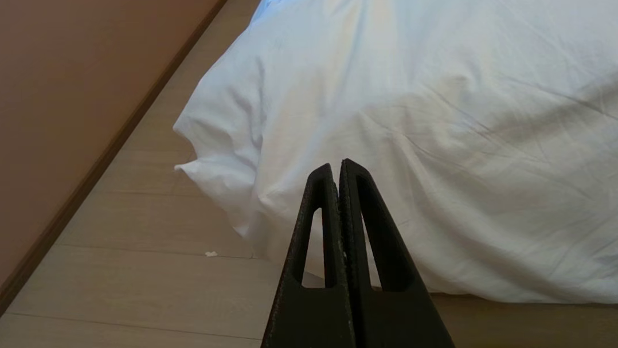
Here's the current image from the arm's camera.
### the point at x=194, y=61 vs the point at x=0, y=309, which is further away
The point at x=194, y=61.

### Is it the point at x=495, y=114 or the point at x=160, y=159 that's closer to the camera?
The point at x=495, y=114.

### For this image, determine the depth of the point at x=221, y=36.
Around 1738 millimeters.

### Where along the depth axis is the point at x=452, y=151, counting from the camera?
Around 361 millimeters.

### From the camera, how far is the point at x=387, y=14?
Around 369 millimeters.

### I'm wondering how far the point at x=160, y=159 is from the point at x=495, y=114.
Around 1062 millimeters.

